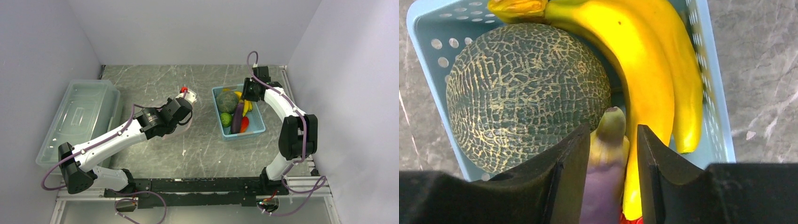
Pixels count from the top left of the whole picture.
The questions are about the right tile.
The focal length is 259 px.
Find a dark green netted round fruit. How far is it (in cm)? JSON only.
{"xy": [527, 92], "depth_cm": 14.8}
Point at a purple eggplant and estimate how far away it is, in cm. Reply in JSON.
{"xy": [602, 194], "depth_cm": 16.7}
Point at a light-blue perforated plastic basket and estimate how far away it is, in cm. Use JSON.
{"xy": [426, 15], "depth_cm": 18.5}
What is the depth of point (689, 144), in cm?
18.4
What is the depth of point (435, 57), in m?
0.201
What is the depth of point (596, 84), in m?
0.178
